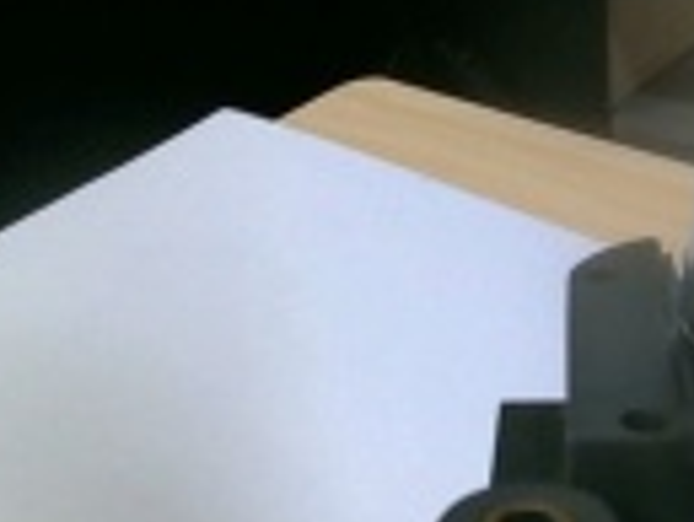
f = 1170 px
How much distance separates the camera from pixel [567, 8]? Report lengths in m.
1.448 m

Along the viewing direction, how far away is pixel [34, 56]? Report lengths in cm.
123.4 cm

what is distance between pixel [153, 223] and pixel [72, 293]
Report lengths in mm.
62 mm

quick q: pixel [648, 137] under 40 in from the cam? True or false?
False

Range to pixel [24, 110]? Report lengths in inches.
48.9 in

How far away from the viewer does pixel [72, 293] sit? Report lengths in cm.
60.7 cm

